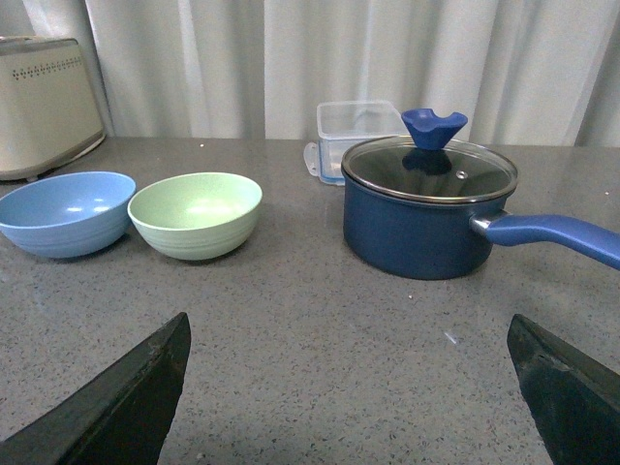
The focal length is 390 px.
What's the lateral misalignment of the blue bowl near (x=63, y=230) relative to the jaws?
23.6cm to the left
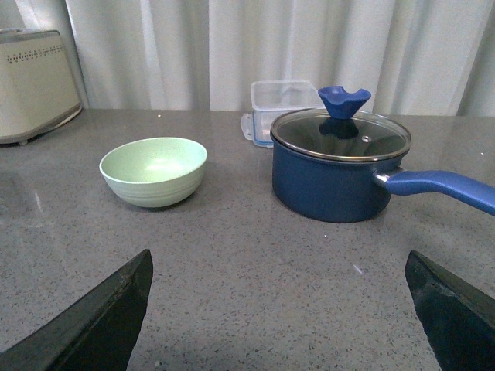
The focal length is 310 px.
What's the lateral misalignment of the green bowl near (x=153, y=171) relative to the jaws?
14.6cm to the left
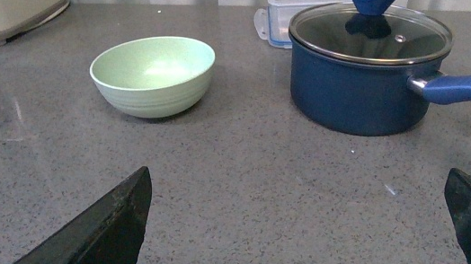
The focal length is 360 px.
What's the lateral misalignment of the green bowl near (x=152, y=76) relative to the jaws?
14.5cm to the left
